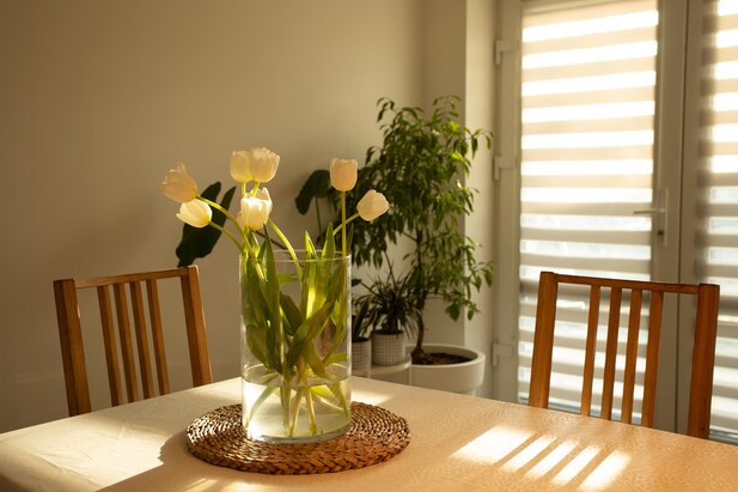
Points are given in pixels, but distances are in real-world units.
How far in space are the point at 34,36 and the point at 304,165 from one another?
1303 mm

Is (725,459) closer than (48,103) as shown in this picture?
Yes

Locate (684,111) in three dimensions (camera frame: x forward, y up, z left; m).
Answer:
(3.74, 0.62, -1.45)

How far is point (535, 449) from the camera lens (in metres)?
1.50

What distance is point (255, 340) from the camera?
1.45 meters

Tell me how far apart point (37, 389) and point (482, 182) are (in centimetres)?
247

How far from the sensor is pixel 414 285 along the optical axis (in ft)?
12.1

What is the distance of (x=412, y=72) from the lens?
4235mm

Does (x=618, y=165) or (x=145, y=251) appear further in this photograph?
(x=618, y=165)

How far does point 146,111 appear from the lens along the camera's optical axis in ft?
9.71

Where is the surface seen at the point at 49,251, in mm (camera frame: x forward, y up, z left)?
(2683, -20, 1058)

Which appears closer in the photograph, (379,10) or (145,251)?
(145,251)

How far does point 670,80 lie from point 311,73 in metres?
1.66

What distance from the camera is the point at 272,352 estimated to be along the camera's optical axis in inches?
56.8

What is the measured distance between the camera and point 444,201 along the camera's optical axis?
11.7ft

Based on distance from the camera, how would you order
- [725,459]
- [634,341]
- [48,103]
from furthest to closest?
[48,103], [634,341], [725,459]

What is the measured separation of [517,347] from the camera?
4.39m

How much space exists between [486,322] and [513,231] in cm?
51

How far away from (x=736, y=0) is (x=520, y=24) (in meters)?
1.07

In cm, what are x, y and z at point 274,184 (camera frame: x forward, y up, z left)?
(348, 26, 41)

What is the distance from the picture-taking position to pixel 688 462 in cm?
142

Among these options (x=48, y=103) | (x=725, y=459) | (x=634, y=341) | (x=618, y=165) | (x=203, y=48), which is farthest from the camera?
(x=618, y=165)

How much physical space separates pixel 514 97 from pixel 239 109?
164 centimetres
